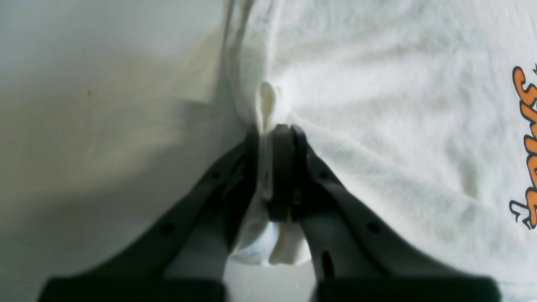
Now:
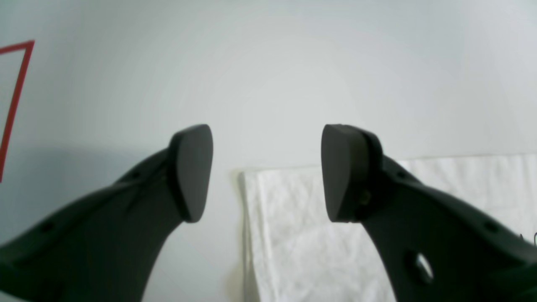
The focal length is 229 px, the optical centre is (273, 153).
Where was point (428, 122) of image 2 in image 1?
out of view
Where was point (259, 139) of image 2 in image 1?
out of view
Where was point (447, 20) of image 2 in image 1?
out of view
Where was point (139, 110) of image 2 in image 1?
out of view
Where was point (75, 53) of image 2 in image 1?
out of view
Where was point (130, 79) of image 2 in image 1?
out of view
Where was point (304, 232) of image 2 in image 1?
out of view
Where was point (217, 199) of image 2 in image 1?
out of view
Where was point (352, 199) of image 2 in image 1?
on the gripper
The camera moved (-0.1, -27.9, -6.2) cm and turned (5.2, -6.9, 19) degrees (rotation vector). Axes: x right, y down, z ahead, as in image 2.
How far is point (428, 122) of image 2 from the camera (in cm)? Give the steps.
Match in image 1: out of view, so can't triangulate
Depth by eye ≈ 27.3 cm
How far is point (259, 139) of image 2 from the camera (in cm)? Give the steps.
Match in image 1: out of view, so can't triangulate
Depth by eye ≈ 25.4 cm
